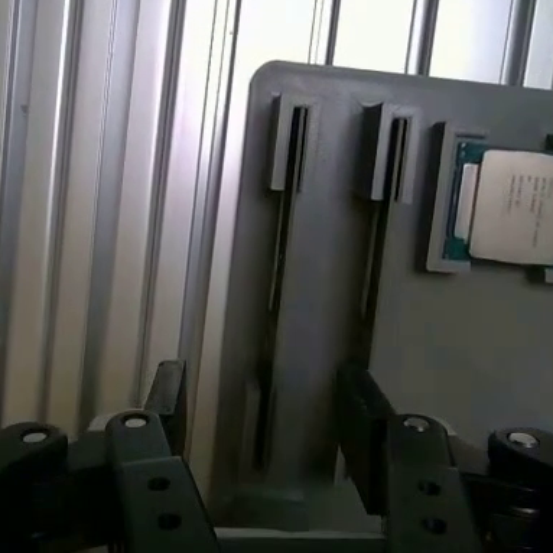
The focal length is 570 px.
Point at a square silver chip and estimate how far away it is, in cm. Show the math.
Pixel: (526, 189)
Edge pixels: (516, 263), (531, 151)
Size in pixels = sqrt((531 - 516)^2 + (263 - 151)^2) = 113 px
Physical size ≈ 4.3 cm
Distance = focal length * physical size / size in pixels = 570 * 4.3 / 113 = 21.7 cm
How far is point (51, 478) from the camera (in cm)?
9.4
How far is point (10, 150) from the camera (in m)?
0.230
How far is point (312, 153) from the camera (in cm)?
20.3
